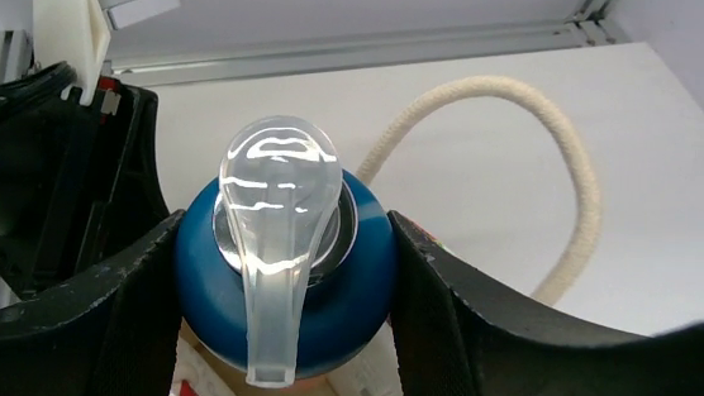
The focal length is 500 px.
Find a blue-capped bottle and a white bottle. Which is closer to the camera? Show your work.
Blue-capped bottle: pixel (288, 251), depth ≈ 9.4 cm
White bottle: pixel (366, 383), depth ≈ 30.9 cm
Depths: 9.4 < 30.9
Answer: blue-capped bottle
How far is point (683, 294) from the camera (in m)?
0.427
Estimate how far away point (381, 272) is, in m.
0.115
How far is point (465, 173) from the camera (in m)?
0.482
